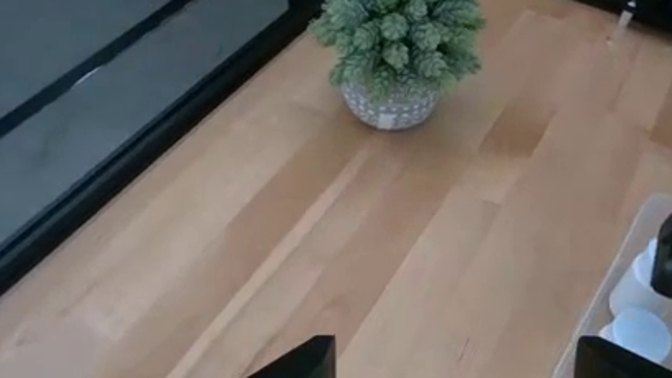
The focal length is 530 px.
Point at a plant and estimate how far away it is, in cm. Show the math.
Location: (398, 22)
Edges: (314, 32), (475, 32)
Apparent span = 475 − 314 = 161 px
Physical span ≈ 13.9 cm
Depth = focal length × physical span / apparent span = 530 × 13.9 / 161 = 45.8 cm
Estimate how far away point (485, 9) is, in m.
0.668
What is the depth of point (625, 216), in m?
0.484
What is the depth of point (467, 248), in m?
0.451
